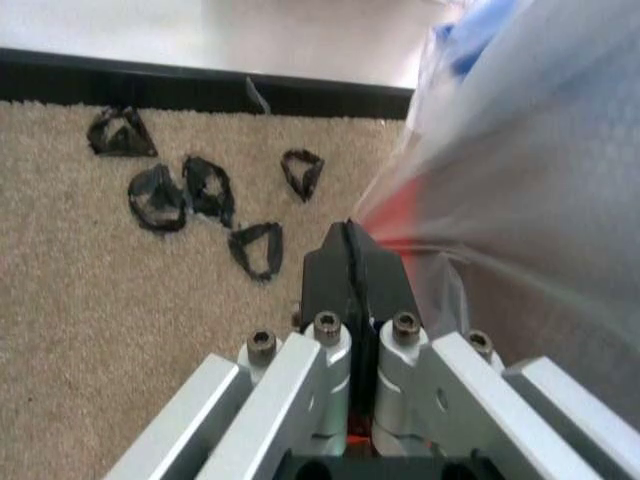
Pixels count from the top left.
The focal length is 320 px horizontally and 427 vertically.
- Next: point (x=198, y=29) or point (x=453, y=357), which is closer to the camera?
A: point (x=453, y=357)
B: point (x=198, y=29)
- A: point (x=453, y=357)
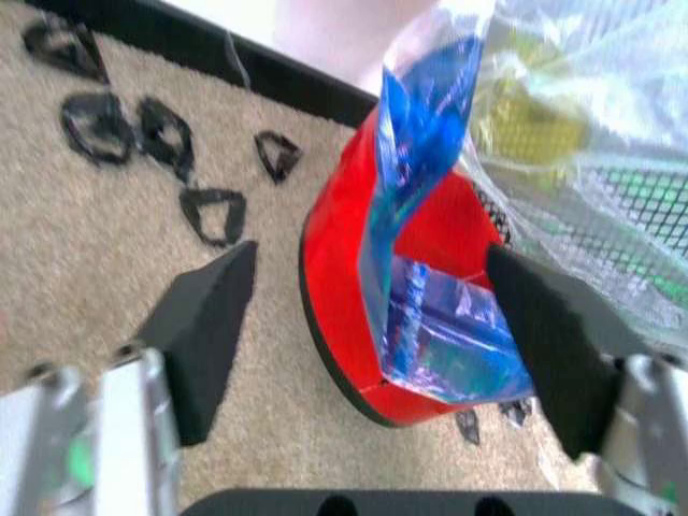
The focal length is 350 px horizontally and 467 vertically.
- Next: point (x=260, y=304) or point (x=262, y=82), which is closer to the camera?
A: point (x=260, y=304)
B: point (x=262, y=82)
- A: point (x=260, y=304)
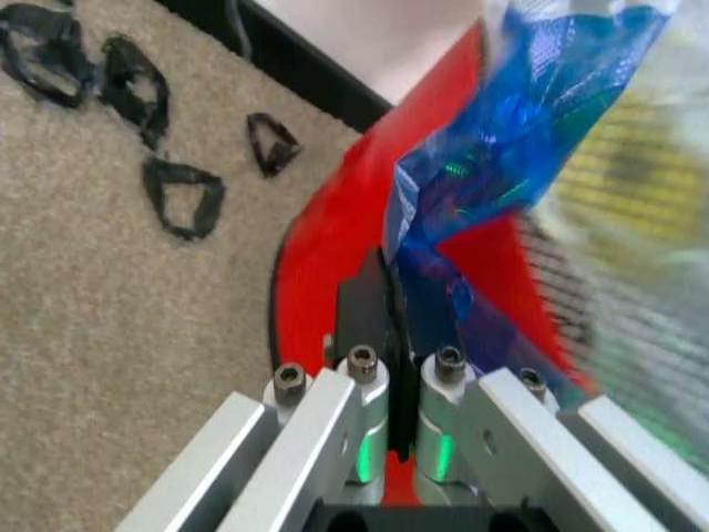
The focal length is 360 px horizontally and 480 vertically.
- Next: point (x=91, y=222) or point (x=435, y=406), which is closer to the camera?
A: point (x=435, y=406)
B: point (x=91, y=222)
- A: point (x=435, y=406)
